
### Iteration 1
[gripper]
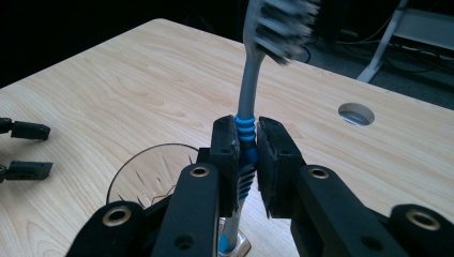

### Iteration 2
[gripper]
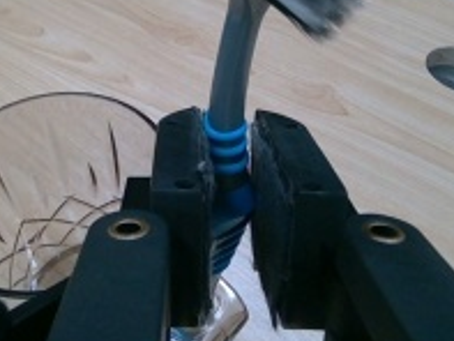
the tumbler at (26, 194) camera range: 0.200 meters.
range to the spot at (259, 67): 0.341 meters.
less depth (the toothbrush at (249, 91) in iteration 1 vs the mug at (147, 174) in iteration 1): The toothbrush.
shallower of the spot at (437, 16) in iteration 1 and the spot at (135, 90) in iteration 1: The spot at (135, 90) in iteration 1.
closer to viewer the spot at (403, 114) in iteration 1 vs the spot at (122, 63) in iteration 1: The spot at (403, 114) in iteration 1.
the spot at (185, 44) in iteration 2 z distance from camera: 0.352 meters.
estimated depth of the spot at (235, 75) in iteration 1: 0.425 meters.
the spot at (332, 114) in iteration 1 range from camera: 0.346 meters.
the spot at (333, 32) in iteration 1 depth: 1.532 meters.
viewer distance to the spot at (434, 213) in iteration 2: 0.278 meters.
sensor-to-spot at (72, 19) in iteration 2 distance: 0.364 meters.
